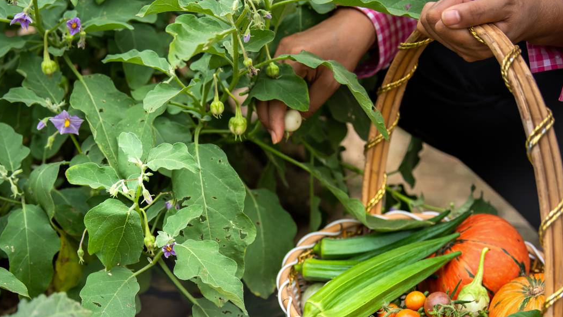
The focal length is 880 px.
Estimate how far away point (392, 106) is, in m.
0.98
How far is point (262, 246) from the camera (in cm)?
98.2
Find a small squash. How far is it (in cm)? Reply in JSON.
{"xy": [514, 303], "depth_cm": 85.5}
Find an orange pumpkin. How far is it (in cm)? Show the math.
Pixel: (496, 257)
Edges: (430, 287), (521, 236)
Apparent span = √((521 - 430)² + (287 - 236)²) = 104 px
Physical span ≈ 11.1 cm
Distance from the camera = focal length · physical span / apparent span = 880 · 11.1 / 104 = 93.9 cm
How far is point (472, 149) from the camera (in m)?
1.20
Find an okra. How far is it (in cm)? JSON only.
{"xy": [375, 295], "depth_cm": 89.3}
